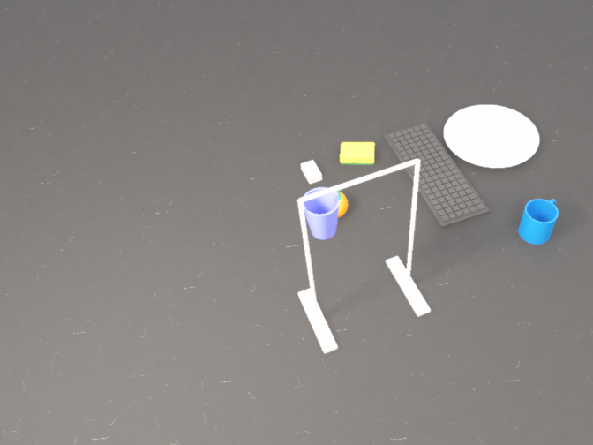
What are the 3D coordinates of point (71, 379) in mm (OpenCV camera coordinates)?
(-470, 329, 1248)

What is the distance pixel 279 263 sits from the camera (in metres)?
1.39

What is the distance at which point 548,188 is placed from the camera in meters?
1.45

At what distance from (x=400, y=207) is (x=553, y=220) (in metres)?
0.37

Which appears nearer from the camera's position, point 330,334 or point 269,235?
point 330,334

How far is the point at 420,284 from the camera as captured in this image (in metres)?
1.31

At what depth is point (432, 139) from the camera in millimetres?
1580

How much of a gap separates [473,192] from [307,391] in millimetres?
656

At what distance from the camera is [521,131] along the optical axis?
5.180 feet

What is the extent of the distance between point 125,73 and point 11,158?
0.46 m

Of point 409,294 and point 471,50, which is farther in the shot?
point 471,50

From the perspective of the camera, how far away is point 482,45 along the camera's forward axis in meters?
1.87

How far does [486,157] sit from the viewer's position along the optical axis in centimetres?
153.1

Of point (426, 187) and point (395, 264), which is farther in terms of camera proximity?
point (426, 187)

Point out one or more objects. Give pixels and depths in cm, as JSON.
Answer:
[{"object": "block", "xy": [311, 171], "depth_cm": 153.9}, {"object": "cup", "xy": [320, 207], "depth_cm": 105.3}, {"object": "sponge", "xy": [356, 154], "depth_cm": 155.3}, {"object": "keyboard", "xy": [436, 176], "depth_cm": 149.2}]

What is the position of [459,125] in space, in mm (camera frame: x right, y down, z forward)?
(461, -273, 1616)

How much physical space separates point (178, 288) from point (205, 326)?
0.419 feet

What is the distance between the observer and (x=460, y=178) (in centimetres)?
148.1
